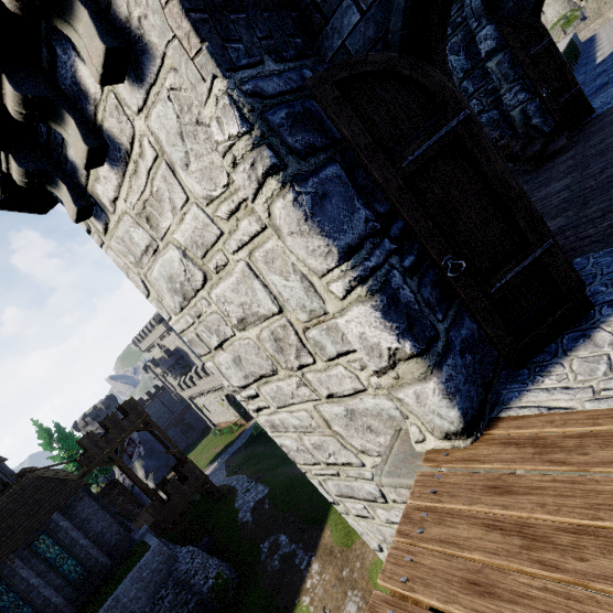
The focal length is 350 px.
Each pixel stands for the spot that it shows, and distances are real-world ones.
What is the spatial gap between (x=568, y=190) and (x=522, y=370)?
12.3 ft

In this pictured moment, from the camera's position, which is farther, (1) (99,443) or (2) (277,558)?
(1) (99,443)

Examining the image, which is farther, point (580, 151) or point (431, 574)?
point (580, 151)

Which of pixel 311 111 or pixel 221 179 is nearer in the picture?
pixel 311 111

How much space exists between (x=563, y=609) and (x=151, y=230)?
3947 mm

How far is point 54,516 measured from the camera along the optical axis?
24.9m

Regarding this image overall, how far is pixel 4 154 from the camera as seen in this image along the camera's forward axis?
3531 millimetres

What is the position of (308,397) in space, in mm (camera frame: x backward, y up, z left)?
(-3813, -979, -16)

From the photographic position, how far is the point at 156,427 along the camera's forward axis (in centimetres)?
3244

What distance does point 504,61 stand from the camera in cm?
727

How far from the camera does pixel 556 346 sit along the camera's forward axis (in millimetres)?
2714

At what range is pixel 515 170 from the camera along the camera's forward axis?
7939mm

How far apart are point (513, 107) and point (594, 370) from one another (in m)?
7.58

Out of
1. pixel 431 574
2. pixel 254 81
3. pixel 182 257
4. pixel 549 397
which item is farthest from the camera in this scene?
pixel 182 257

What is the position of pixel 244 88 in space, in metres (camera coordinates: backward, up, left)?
(-2.16, 1.34, 0.38)

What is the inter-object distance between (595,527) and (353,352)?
1759 mm

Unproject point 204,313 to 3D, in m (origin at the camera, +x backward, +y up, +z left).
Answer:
(-3.98, -0.08, 1.15)

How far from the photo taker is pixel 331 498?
201 inches

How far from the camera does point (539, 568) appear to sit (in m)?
1.65

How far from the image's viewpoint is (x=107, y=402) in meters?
68.2

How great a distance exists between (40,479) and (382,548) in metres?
30.9

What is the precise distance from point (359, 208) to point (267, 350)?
1.86 meters

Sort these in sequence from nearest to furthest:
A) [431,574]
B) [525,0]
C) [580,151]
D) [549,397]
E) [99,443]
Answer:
[431,574] → [549,397] → [580,151] → [525,0] → [99,443]
